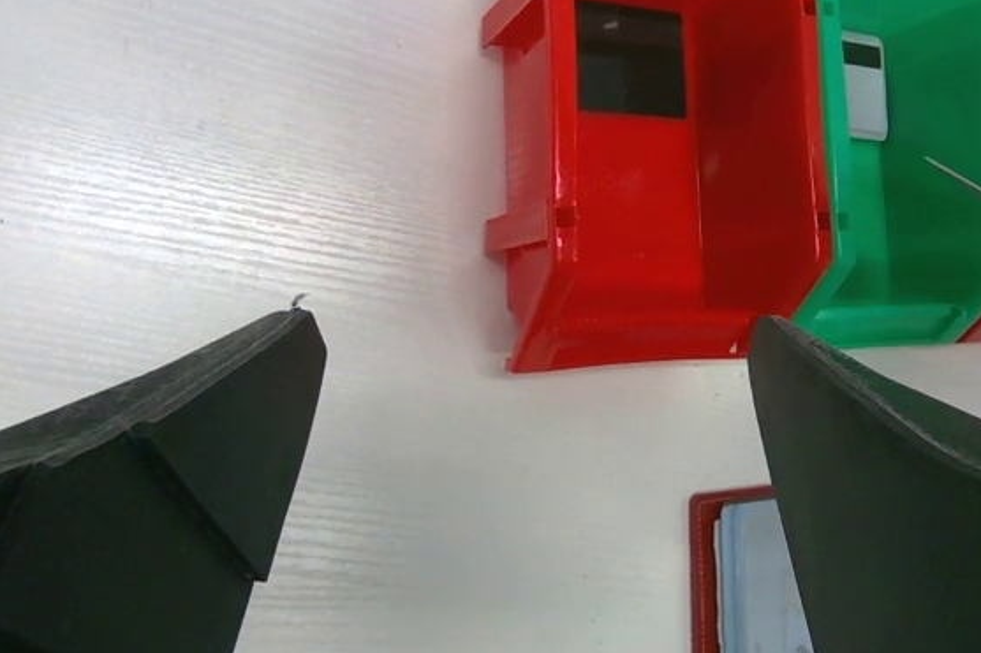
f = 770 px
Operator: So in this shot, is the red bin at 657,238 right or left of the green bin at 916,9?
Robot: Left
Operator: In image coordinates, must the green bin at 916,9 move up or down to reach the red bin at 657,238?
Robot: Down
